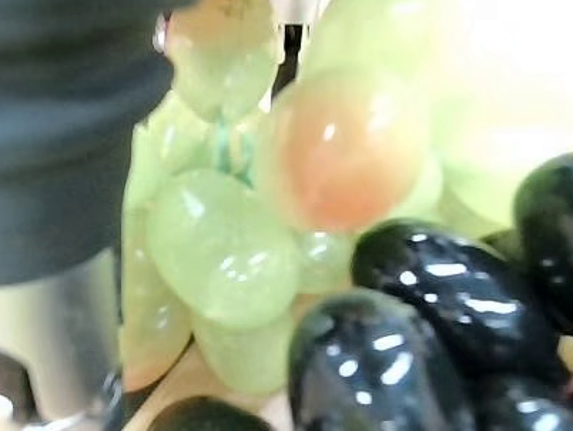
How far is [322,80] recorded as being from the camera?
85mm

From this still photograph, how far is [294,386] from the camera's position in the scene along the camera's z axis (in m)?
0.077

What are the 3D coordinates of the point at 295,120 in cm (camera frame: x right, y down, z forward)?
(0.2, -1.8, 8.4)

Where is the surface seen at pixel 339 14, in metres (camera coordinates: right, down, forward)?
(0.011, -0.042, 0.095)

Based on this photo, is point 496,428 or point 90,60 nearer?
point 90,60

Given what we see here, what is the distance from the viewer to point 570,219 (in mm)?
87

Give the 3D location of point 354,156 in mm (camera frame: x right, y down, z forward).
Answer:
(12, -10, 81)

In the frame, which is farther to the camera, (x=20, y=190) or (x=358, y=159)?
(x=358, y=159)

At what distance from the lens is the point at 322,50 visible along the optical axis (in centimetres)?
9.5

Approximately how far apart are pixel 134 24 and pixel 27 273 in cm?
3.4

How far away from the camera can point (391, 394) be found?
0.221ft

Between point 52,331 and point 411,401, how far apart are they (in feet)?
0.171

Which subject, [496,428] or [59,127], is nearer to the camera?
[59,127]

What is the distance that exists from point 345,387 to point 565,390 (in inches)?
1.66

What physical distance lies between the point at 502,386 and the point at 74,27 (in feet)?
0.270

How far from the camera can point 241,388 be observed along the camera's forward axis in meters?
0.094

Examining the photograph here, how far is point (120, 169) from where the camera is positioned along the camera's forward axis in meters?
0.058

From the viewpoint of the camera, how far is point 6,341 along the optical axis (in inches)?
2.37

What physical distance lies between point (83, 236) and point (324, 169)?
4.3 centimetres

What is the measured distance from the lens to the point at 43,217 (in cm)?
5.2

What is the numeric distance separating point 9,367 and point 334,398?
0.048 metres
